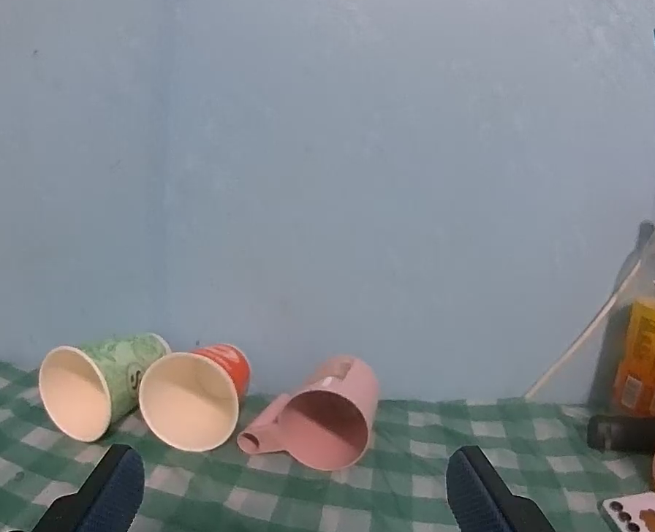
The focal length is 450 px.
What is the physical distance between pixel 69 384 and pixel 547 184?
51.7 cm

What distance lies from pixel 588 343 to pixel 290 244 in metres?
0.36

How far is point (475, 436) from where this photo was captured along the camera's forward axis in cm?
40.2

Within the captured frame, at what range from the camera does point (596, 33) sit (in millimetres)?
399

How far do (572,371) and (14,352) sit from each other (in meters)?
0.69

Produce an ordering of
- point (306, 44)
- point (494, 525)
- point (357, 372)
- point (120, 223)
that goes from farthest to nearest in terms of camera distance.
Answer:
point (120, 223)
point (306, 44)
point (357, 372)
point (494, 525)

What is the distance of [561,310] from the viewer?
0.46 m

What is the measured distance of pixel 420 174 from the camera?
1.430 feet

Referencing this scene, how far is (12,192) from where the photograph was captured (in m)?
0.44

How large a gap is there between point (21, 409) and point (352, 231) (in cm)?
38.3

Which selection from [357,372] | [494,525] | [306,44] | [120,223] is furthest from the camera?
[120,223]

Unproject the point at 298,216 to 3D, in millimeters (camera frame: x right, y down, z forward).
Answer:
(-28, -49, 445)

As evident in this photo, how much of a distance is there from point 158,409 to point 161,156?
251 millimetres

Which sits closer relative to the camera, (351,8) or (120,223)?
(351,8)

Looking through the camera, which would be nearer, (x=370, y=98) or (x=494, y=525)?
(x=494, y=525)

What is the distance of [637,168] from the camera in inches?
16.75

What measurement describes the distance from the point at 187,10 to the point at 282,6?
9.9cm

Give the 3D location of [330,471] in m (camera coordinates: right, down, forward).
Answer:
(0.003, 0.164, 0.335)

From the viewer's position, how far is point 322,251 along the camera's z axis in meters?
0.45

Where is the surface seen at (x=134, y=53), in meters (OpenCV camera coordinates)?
(-0.197, -0.235, 0.414)

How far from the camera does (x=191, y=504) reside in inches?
10.90

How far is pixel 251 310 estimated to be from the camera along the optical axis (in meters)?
0.46
